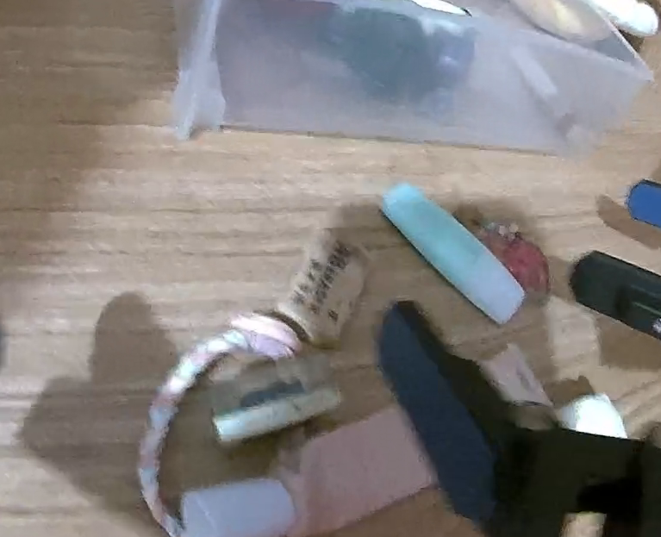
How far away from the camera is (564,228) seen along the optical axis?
0.265 m

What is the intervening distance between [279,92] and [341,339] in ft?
0.325

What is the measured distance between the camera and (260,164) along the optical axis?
0.214m

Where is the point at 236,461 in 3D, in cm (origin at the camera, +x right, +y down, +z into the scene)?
(-2.5, 5.9, 15.1)

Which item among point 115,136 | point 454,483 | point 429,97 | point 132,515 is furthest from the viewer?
point 429,97

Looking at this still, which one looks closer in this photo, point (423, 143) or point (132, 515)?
point (132, 515)

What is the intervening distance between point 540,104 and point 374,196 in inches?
4.27

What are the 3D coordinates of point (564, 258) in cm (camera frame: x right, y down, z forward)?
(12.1, 0.0, 25.3)

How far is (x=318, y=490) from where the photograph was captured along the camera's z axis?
0.137 metres

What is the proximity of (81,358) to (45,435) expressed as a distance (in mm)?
28

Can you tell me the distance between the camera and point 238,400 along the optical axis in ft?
0.441

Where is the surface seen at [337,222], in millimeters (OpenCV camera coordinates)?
(3, -18, 213)

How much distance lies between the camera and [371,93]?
21.7 cm

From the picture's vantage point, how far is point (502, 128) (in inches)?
10.35

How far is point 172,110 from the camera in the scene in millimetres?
213

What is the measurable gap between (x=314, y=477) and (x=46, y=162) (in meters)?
0.147

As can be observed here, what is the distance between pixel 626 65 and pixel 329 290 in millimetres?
207

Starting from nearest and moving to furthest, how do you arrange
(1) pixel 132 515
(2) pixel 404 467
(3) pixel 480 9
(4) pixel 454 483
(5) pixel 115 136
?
(4) pixel 454 483, (1) pixel 132 515, (2) pixel 404 467, (5) pixel 115 136, (3) pixel 480 9

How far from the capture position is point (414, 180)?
0.243 metres

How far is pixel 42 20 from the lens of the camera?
0.215 meters

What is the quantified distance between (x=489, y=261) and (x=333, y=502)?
11.6 centimetres

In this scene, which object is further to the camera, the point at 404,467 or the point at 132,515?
the point at 404,467
